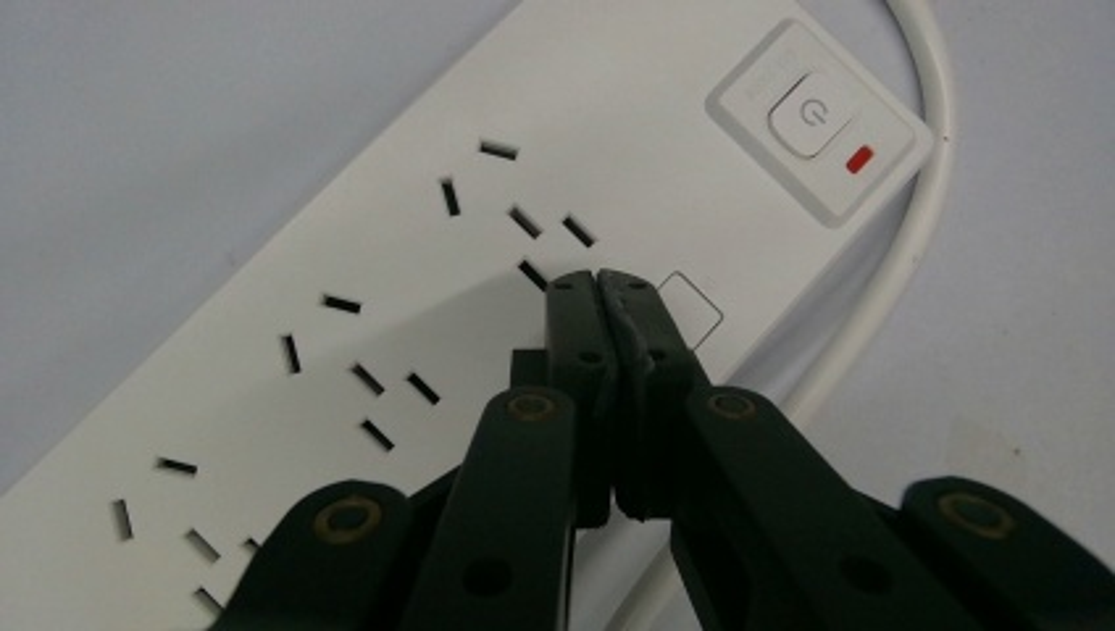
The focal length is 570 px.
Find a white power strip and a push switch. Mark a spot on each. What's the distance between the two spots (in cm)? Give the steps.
White power strip: at (664, 140), depth ≈ 11.6 cm
Push switch: at (813, 111), depth ≈ 11.6 cm
Offset in the image plane ≈ 3.1 cm
Depth offset = 11.6 − 11.6 = 0.0 cm
Total distance = √(offset in the image plane² + depth offset²) = √(3.1² + 0.0²) = 3.1 cm
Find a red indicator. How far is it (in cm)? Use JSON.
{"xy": [866, 153], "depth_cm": 11.8}
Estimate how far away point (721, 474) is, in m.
0.06
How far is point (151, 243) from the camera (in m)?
0.13
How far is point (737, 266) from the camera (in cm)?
11.6
